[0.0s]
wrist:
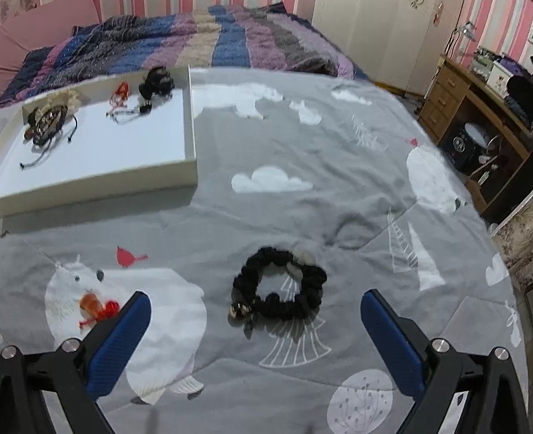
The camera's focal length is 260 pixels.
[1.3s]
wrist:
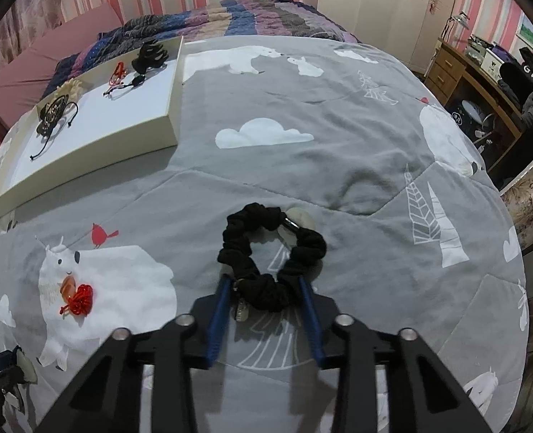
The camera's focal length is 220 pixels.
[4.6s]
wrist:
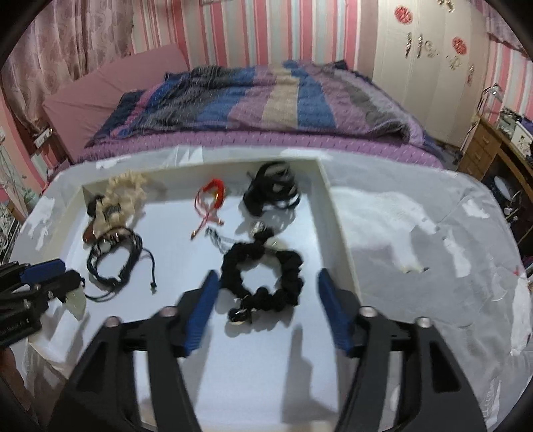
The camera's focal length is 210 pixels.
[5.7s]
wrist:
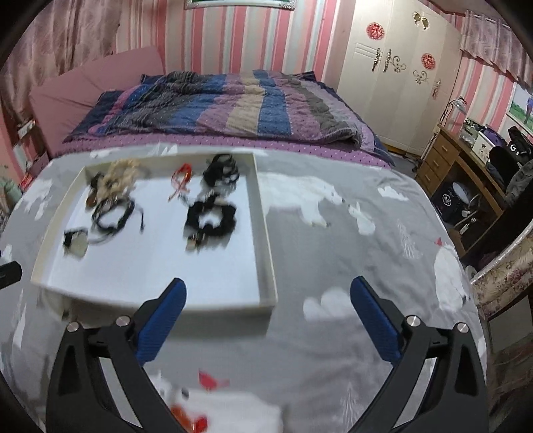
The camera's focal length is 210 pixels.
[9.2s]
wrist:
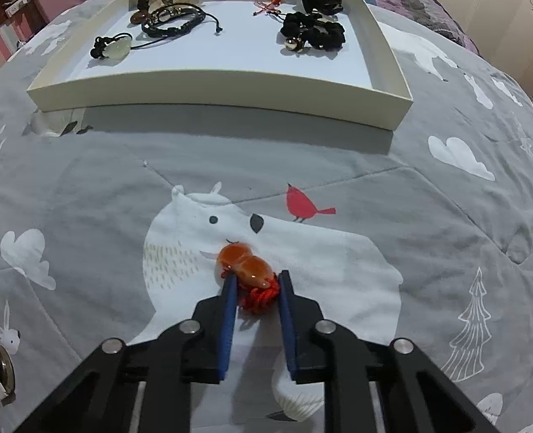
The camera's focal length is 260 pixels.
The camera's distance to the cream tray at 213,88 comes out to 15.6 cm.
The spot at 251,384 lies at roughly 10.9 cm from the camera.
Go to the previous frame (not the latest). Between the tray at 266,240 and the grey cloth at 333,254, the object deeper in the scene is the grey cloth.
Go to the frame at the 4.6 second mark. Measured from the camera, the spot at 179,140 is 85.9 cm away.
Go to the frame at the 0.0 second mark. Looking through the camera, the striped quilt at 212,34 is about 119.4 cm away.
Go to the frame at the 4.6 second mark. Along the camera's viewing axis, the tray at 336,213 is 16.0 cm out.
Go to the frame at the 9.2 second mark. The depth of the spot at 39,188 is 14.1 cm.
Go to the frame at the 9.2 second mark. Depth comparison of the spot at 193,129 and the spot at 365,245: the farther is the spot at 193,129.
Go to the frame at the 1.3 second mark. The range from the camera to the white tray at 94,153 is 14.4 cm.
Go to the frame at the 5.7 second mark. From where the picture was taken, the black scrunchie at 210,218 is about 26.5 cm away.
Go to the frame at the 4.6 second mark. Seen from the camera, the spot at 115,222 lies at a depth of 17.6 cm.
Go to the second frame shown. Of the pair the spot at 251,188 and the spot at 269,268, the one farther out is the spot at 251,188.
